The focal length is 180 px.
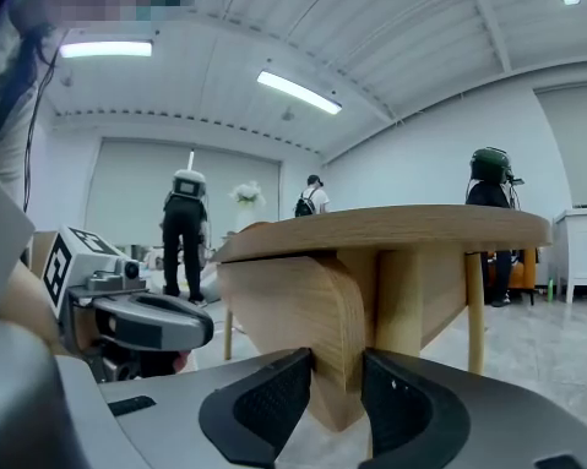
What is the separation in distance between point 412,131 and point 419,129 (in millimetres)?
127

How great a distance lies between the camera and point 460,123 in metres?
1.693

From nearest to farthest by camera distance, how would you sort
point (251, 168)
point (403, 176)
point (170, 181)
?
point (403, 176) < point (170, 181) < point (251, 168)

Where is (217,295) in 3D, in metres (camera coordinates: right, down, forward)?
(-0.919, 0.696, 2.108)

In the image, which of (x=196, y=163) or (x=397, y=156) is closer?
(x=397, y=156)

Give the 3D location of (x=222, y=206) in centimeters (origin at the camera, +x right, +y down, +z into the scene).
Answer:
(-128.6, -51.8, 338.1)

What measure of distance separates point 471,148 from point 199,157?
4227 millimetres

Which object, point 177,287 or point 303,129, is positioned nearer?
point 177,287

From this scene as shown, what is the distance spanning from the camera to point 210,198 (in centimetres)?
330.7

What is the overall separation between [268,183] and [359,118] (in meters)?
2.083

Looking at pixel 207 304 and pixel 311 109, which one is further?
pixel 311 109

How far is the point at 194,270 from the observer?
177.0 centimetres

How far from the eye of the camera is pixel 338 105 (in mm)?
2260

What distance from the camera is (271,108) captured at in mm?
2834

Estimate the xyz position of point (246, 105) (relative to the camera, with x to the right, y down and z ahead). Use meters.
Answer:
(-0.810, -2.056, 2.774)

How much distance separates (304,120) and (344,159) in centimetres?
114.1

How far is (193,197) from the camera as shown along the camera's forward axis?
180.6 cm

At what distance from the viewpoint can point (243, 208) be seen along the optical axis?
0.779m

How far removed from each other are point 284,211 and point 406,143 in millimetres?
2479

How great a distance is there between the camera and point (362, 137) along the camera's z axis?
3093 mm

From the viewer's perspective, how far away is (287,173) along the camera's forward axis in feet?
12.557

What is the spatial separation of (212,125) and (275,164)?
1415mm

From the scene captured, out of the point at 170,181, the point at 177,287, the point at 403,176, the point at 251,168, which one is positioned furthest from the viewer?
the point at 251,168
